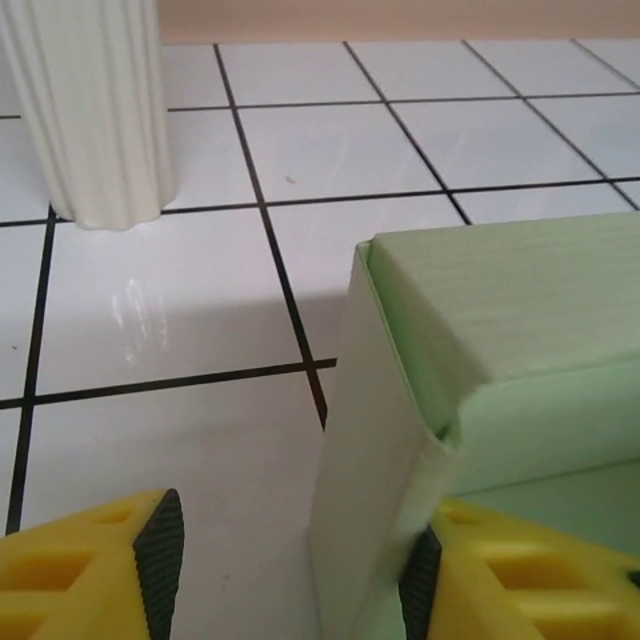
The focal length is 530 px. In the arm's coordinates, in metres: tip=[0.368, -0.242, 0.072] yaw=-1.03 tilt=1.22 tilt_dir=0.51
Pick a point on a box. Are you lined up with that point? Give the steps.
Box: at (498, 348)
Spot straight below the gripper: (265, 615)
Gap right in the picture ≈ 0.022 m
Gap up in the picture ≈ 0.004 m
Picture right, in the arm's axes = (cos(yaw), sin(yaw)) = (cos(-1.03), sin(-1.03)) = (0.515, -0.857)
Picture up, in the arm's axes = (-sin(yaw), cos(yaw)) = (0.857, 0.515)
Move = gap right · picture right + gap up · picture up = 0.022 · (0.515, -0.857) + 0.004 · (0.857, 0.515) = (0.015, -0.017) m
Target = tip + move = (0.368, -0.242) + (0.015, -0.017) = (0.383, -0.259) m
Distance to move = √(0.015² + (-0.017)²) = 0.023 m
Lined up (within 0.02 m)? 0.023 ≥ 0.02, so no
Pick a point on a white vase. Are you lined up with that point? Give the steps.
White vase: at (90, 108)
Spot straight below the gripper: (265, 615)
Gap right in the picture ≈ -0.073 m
Gap up in the picture ≈ 0.154 m
Picture right, in the arm's axes = (cos(yaw), sin(yaw)) = (cos(-1.03), sin(-1.03)) = (0.515, -0.857)
Picture up, in the arm's axes = (-sin(yaw), cos(yaw)) = (0.857, 0.515)
Move = gap right · picture right + gap up · picture up = -0.073 · (0.515, -0.857) + 0.154 · (0.857, 0.515) = (0.094, 0.142) m
Target = tip + move = (0.368, -0.242) + (0.094, 0.142) = (0.462, -0.100) m
Distance to move = √(0.094² + 0.142²) = 0.170 m
Lined up (within 0.02 m)? 0.170 ≥ 0.02, so no
